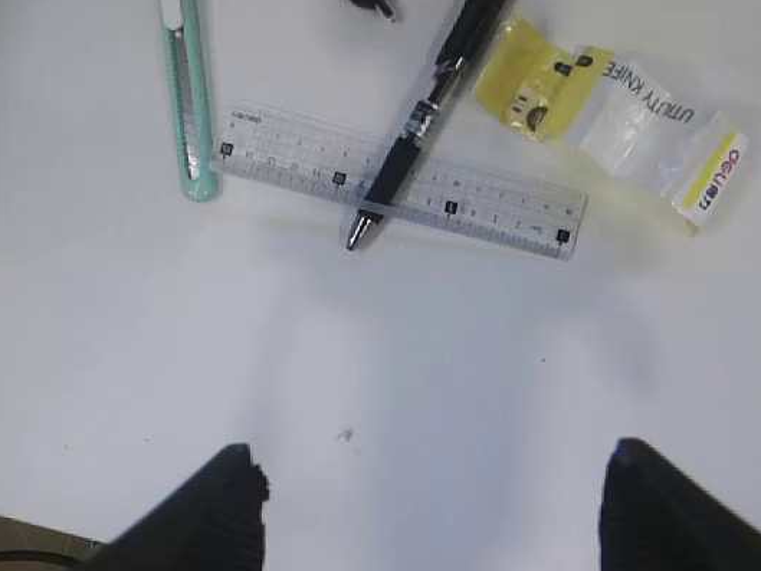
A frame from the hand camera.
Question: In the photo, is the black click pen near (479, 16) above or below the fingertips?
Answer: above

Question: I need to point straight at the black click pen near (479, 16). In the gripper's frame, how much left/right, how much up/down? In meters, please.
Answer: right: 0.028 meters and up: 0.064 meters

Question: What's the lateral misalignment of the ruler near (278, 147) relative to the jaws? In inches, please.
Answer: left: 2.4 inches

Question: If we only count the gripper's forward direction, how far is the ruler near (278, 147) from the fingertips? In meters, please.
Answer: 0.210 meters

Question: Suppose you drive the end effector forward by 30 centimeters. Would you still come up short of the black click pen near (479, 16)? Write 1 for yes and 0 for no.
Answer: 0

